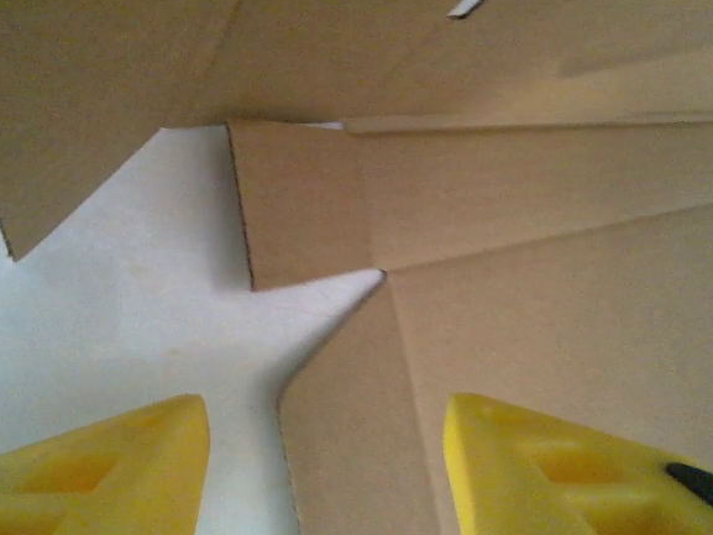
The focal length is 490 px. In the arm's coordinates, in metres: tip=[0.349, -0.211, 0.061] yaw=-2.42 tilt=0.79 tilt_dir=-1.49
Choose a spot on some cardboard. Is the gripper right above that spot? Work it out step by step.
Cardboard: at (544, 253)
Where the gripper would land: (243, 390)
Error right in the picture ≈ 0.127 m
Error up in the picture ≈ 0.043 m
Picture right, in the arm's axes = (cos(yaw), sin(yaw)) = (cos(-2.42), sin(-2.42)) = (-0.751, -0.661)
Picture up, in the arm's axes = (-sin(yaw), cos(yaw)) = (0.661, -0.751)
Move = error right × picture right + error up × picture up = 0.127 × (-0.751, -0.661) + 0.043 × (0.661, -0.751) = (-0.067, -0.116) m
Target = tip + move = (0.349, -0.211) + (-0.067, -0.116) = (0.282, -0.327) m
Length of the move = √((-0.067)² + (-0.116)²) = 0.134 m
Lined up (within 0.02 m)? 0.134 ≥ 0.02, so no
